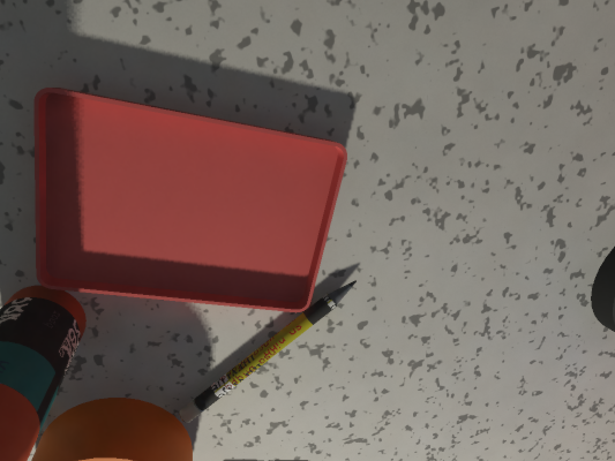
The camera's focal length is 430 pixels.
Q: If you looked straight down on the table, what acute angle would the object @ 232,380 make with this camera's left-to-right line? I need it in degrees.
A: 37 degrees
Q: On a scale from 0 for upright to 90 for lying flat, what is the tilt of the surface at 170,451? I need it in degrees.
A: 0 degrees
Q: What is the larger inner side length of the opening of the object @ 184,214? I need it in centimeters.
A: 14 centimeters
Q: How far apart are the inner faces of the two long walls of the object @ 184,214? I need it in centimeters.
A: 9 centimeters
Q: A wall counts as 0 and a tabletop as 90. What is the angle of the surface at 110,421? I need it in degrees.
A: 0 degrees
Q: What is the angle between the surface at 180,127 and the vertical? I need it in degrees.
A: 90 degrees
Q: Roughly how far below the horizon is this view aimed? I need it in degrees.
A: 67 degrees
